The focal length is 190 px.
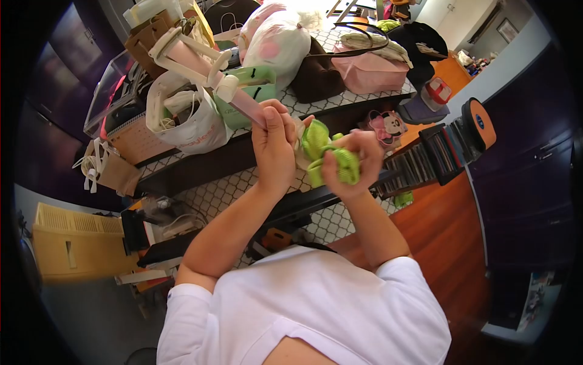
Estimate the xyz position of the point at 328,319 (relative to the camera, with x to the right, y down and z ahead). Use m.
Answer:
(0.032, 0.165, 0.165)

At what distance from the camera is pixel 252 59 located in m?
0.396

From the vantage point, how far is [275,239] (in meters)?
0.588

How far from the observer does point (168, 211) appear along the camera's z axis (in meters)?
0.623

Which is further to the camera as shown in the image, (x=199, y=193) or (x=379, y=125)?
(x=199, y=193)

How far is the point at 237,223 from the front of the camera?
0.250 meters

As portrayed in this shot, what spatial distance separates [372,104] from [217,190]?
0.851m

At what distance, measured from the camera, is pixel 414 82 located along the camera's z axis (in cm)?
82.1

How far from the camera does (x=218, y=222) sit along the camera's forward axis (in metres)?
0.255

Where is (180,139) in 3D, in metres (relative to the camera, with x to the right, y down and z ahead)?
(-0.275, -0.082, 0.356)

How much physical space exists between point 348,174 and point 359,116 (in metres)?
0.684

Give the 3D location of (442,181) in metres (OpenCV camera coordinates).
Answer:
(0.447, 0.019, 0.466)

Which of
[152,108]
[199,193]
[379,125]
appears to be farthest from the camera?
[199,193]

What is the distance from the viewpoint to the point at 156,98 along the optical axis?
0.316 m

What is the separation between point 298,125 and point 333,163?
0.085m

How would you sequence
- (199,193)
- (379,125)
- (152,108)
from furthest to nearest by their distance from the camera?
(199,193) → (379,125) → (152,108)

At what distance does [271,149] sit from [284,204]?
232 mm

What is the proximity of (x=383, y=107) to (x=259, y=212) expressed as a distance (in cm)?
81.9

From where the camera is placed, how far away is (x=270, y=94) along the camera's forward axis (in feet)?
1.328

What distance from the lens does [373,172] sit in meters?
0.212

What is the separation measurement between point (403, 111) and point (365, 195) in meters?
0.722

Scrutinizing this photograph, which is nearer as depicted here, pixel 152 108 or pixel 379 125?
pixel 152 108
